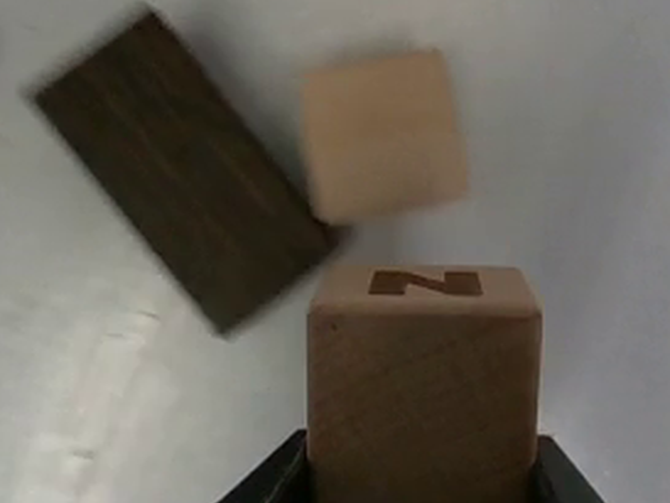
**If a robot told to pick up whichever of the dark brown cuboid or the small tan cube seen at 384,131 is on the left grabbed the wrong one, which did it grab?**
the small tan cube

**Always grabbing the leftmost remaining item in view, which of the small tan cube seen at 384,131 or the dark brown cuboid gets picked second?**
the small tan cube

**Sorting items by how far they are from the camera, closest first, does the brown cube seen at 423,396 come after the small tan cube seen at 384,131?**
no

